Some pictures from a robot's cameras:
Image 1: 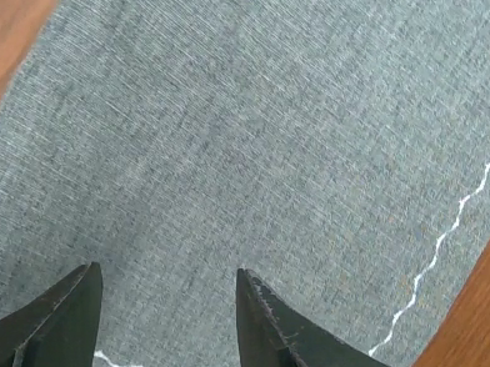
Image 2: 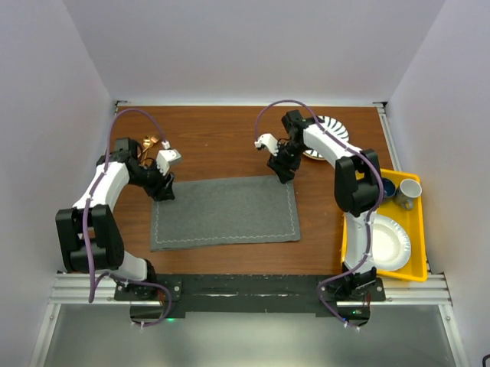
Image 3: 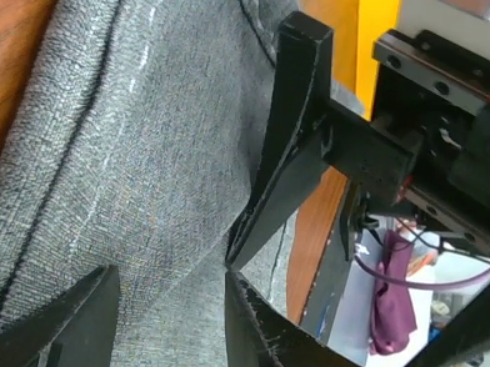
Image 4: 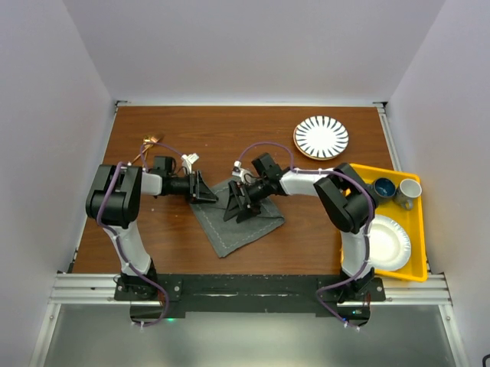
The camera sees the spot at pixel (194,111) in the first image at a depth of 220 millimetres.
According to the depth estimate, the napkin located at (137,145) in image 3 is 152 millimetres from the camera.
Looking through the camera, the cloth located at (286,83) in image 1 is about 230 millimetres away.
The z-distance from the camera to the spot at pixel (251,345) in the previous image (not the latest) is 87 millimetres.
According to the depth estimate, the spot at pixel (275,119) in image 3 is 212 millimetres from the camera.
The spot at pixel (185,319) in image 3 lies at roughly 201 millimetres from the camera.
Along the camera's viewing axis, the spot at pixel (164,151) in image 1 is 218 millimetres out.
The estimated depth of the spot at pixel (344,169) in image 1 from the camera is 244 millimetres.
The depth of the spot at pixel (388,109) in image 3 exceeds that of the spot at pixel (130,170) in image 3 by 69 millimetres.
